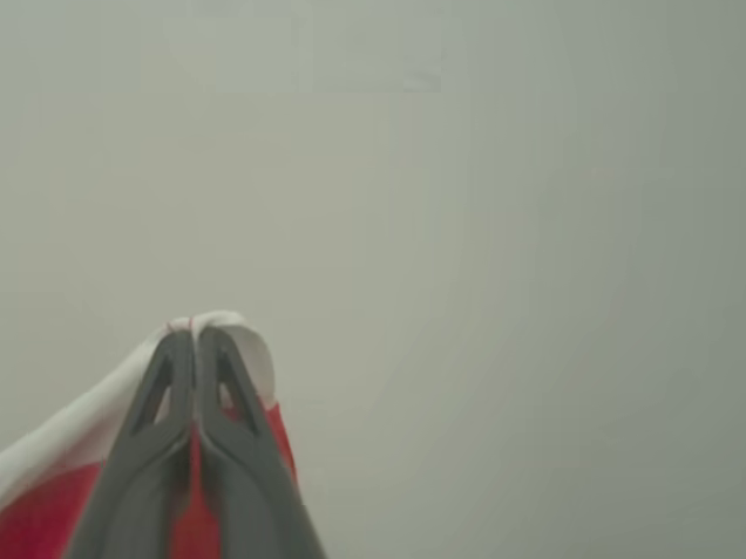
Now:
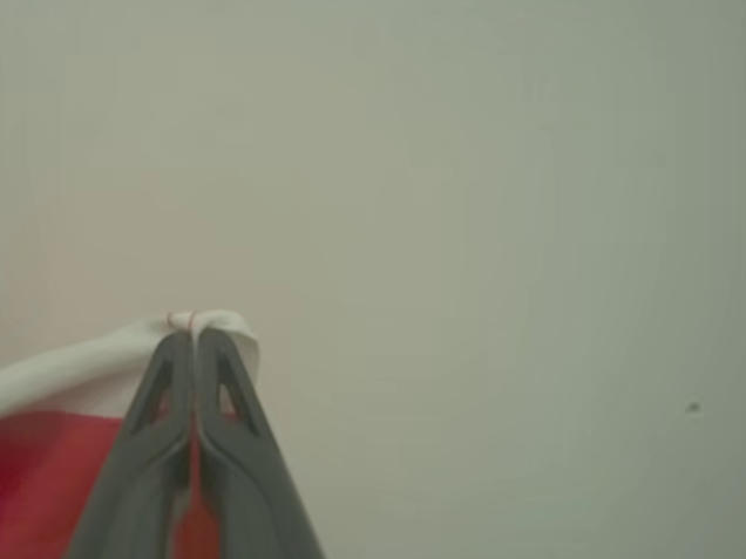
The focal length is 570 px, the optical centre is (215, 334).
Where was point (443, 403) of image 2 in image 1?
[391, 500]
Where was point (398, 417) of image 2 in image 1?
[365, 515]
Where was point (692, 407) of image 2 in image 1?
[547, 465]
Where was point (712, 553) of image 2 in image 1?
[596, 553]
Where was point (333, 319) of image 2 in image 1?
[306, 464]
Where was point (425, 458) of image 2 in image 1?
[390, 537]
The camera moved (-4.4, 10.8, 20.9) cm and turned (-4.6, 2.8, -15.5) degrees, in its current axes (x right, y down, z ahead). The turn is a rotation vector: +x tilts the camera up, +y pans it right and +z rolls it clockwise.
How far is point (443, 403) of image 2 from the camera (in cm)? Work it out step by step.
In image 1: (391, 500)
Lens distortion: small
Without the rotation = (391, 500) rotated by (4.6, -2.8, 15.5) degrees = (315, 486)
Disparity in x = 315 - 443 = -128 px
Pixels from centre = 315 - 215 = 100 px
Depth = (focal length * move right - pixels from centre * move ahead) / disparity = (570 * (-4.4) - 100 * 20.9) / (-128) = (-2508 - 2090) / (-128) = -4598 / (-128) = 35.9 cm
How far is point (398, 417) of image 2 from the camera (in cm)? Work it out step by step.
In image 1: (365, 515)
Lens distortion: small
Without the rotation = (365, 515) rotated by (4.6, -2.8, 15.5) degrees = (287, 493)
Disparity in x = 287 - 398 = -111 px
Pixels from centre = 287 - 215 = 72 px
Depth = (focal length * move right - pixels from centre * move ahead) / disparity = (570 * (-4.4) - 72 * 20.9) / (-111) = (-2508 - 1504.8) / (-111) = -4012.8 / (-111) = 36.2 cm
